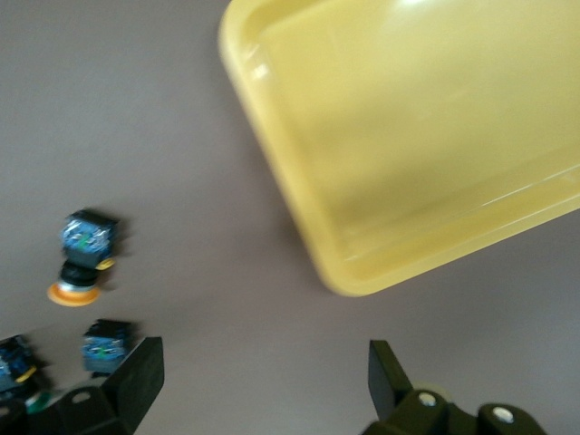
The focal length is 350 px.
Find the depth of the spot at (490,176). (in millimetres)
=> Roughly 327 millimetres.
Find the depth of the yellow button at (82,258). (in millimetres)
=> Roughly 297 millimetres.
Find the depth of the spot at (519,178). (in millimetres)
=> Roughly 329 millimetres.
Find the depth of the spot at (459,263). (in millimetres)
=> Roughly 352 millimetres.
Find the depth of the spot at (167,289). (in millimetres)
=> Roughly 344 millimetres.
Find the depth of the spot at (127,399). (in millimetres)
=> Roughly 117 millimetres.
